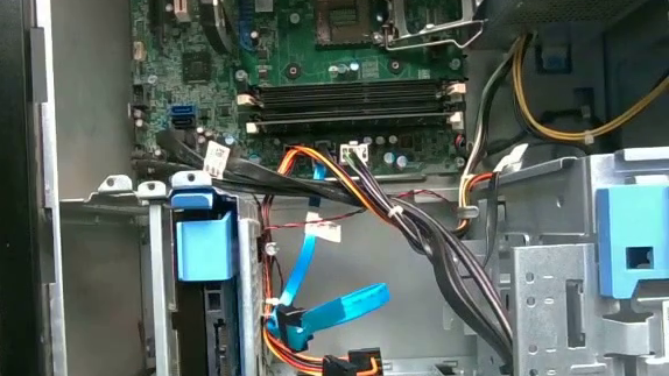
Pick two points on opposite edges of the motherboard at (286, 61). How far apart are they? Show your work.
True span ~ 24.4 cm
Edges: (133, 61), (464, 61)
Span in the image = 464 - 133 = 331 px
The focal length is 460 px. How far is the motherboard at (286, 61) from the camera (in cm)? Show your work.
Depth = focal length * true span / span in the image = 460 * 24.4 / 331 = 33.9 cm
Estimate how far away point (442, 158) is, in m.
0.337
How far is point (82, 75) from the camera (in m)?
0.267
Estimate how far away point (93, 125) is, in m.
0.281
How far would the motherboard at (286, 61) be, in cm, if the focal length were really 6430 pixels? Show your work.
Depth = focal length * true span / span in the image = 6430 * 24.4 / 331 = 474.0 cm
